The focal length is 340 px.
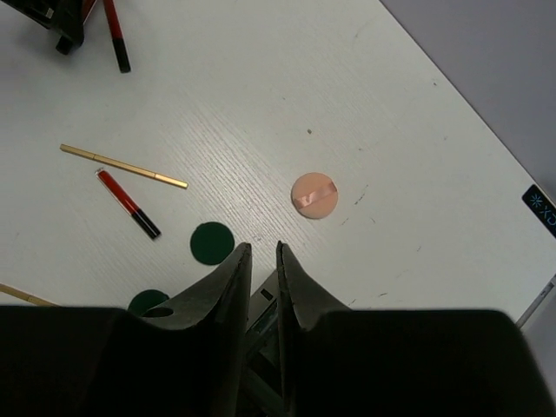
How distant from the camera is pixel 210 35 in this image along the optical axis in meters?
0.445

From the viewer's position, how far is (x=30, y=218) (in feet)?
1.267

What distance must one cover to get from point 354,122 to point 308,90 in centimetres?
7.5

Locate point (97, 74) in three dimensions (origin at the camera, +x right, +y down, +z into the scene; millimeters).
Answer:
(-223, -172, 416)

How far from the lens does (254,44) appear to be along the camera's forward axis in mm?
453

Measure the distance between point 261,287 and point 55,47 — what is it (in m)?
0.387

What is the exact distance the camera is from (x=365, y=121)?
46.7 cm

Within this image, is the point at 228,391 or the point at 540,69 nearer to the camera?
the point at 228,391

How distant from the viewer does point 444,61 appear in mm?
479

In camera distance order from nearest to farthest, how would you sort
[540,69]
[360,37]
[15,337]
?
[15,337] → [540,69] → [360,37]

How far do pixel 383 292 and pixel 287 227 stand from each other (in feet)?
0.502

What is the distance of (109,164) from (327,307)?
396mm

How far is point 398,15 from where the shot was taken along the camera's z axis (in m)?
0.484

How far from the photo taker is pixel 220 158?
0.429 metres

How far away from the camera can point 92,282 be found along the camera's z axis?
38.9cm

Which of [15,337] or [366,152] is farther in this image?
[366,152]

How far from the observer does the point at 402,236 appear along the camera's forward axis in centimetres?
45.7

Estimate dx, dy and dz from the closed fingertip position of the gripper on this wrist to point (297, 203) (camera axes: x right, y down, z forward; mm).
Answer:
(30, -29, 280)

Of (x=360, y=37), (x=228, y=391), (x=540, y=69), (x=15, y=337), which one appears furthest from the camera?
(x=360, y=37)

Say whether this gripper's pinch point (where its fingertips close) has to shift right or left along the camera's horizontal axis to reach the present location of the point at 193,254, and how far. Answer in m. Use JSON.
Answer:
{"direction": "left", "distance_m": 0.095}

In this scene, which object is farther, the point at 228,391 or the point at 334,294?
the point at 334,294

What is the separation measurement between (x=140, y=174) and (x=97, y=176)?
49mm

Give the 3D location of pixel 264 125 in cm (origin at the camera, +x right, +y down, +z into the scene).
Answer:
(-1.8, -11.5, 44.3)

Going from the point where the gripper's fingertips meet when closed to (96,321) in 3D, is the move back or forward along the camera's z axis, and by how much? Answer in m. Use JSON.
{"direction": "back", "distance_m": 0.116}

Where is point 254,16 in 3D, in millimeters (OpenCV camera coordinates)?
(-33, -267, 458)

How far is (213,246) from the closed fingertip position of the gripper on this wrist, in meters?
0.272

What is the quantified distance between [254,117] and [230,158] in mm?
63
